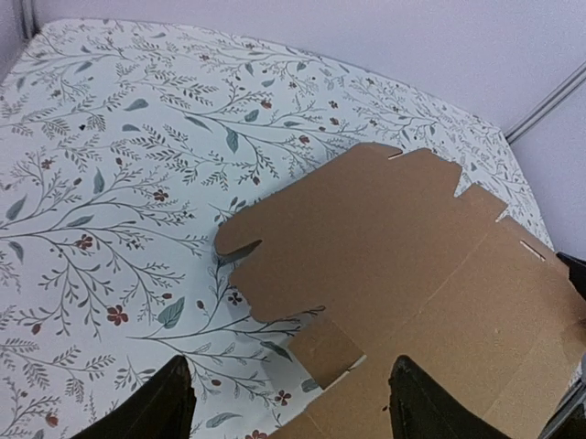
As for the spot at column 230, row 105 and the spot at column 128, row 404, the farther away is the spot at column 230, row 105.
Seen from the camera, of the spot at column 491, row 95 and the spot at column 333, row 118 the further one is the spot at column 491, row 95.
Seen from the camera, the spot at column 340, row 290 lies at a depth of 25 cm.
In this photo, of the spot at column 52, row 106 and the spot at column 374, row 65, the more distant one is the spot at column 374, row 65.
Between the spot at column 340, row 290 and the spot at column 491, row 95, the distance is 70 cm.
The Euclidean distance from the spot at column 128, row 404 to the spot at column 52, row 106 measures 39 cm.
